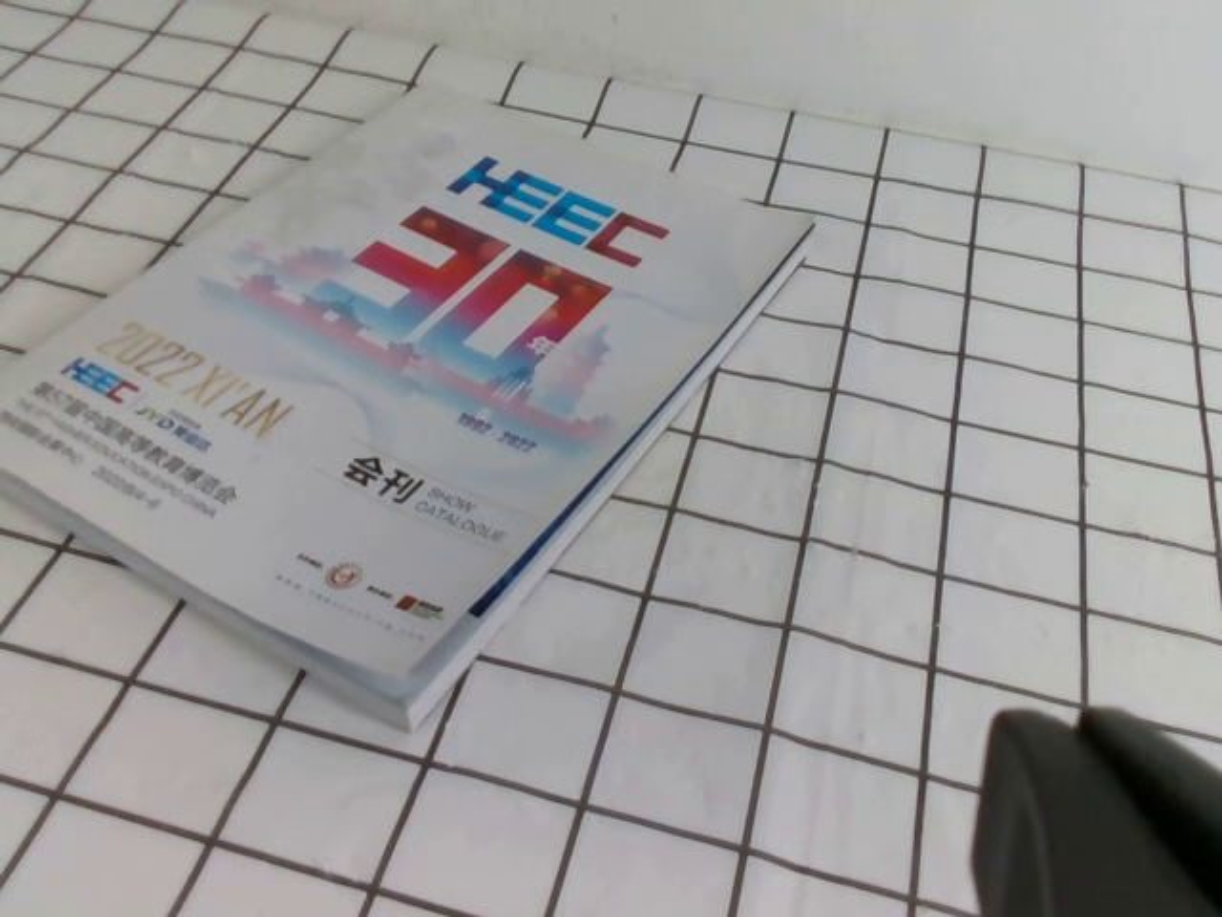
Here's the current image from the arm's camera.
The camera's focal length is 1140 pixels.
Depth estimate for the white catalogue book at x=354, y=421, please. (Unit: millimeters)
426
